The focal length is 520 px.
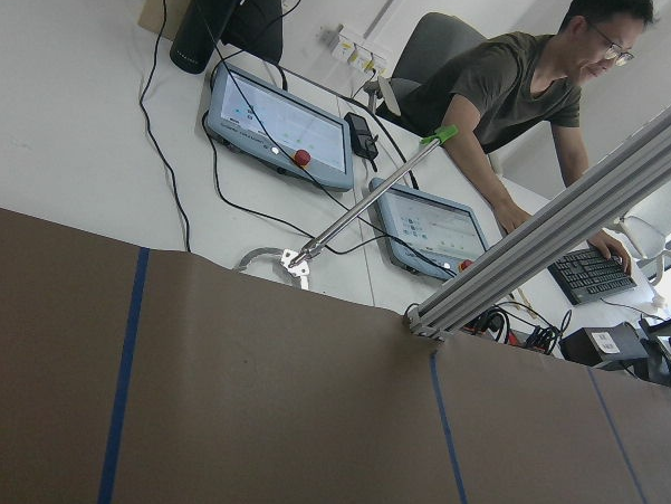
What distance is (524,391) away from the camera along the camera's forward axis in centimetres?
79.2

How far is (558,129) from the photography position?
170.1 centimetres

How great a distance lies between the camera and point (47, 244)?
1.662ft

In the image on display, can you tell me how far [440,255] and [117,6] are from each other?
775 mm

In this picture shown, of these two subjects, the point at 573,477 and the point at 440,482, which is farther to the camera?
the point at 573,477

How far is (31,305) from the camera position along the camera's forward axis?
46.4cm

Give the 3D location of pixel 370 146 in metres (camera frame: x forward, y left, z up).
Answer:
(1.148, -0.077, 0.233)

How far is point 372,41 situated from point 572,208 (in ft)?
6.965

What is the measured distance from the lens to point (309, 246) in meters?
0.842

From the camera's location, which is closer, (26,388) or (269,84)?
(26,388)

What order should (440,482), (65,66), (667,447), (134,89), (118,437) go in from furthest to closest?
(667,447)
(134,89)
(65,66)
(440,482)
(118,437)

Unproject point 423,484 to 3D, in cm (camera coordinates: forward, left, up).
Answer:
(58.7, -10.0, -26.3)

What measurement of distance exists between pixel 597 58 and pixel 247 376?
1.335 meters

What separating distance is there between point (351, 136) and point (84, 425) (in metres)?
0.867

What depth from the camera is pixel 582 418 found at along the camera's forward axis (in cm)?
83.8

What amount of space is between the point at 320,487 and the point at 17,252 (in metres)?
0.368

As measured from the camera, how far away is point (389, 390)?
641 mm

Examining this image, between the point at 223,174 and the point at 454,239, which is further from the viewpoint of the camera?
the point at 454,239

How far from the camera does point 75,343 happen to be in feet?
1.528

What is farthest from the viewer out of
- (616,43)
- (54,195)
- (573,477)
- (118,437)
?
(616,43)

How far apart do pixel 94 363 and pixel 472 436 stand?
18.41 inches

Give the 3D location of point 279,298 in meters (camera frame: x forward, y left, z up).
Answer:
(0.628, 0.067, -0.057)

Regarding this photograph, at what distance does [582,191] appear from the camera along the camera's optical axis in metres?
0.546
